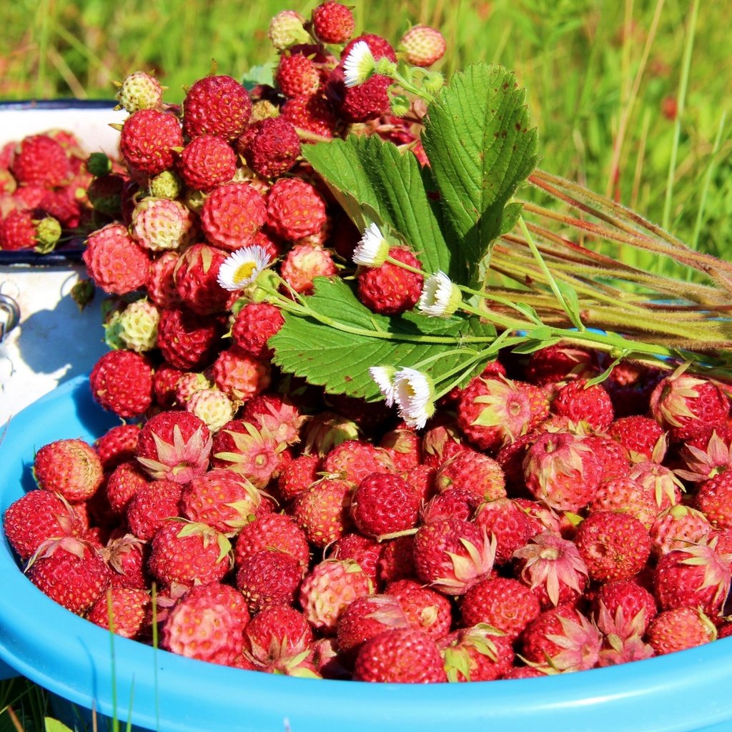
End to end, the serrated green leaf at pixel x=371, y=343 spans about 4.5 centimeters.
Side to side, the width of the serrated green leaf at pixel x=371, y=343 is about 2.5 centimeters.
